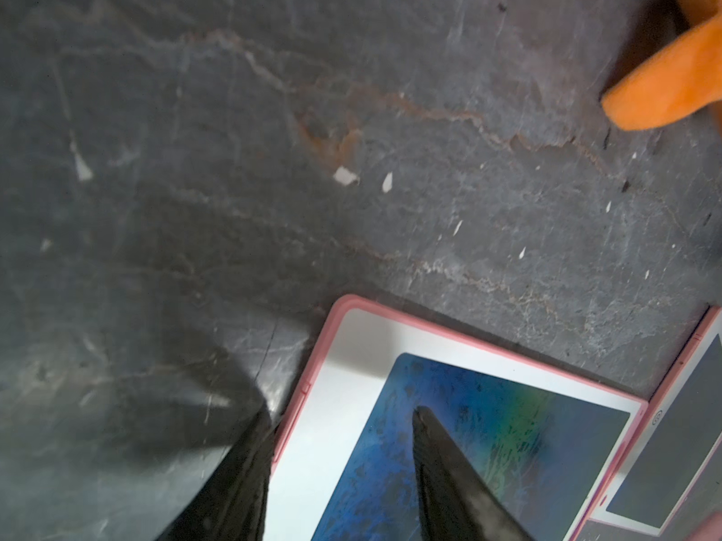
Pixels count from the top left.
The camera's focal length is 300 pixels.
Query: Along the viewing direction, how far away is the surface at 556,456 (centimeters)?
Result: Roughly 19.5 cm.
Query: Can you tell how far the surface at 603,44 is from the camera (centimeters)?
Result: 11.3 cm, roughly.
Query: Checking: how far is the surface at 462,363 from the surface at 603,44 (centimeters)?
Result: Approximately 12.1 cm.
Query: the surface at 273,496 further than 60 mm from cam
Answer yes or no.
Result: Yes.
